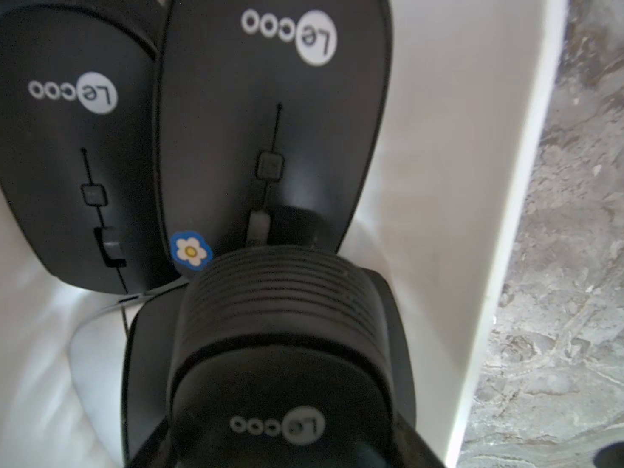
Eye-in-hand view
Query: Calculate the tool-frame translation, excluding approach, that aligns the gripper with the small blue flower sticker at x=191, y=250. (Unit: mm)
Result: left by 25, up by 52
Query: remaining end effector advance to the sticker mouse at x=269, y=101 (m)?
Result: 0.010
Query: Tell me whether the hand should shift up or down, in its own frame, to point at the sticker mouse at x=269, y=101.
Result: up
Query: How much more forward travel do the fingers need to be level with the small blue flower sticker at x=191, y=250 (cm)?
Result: 1.0
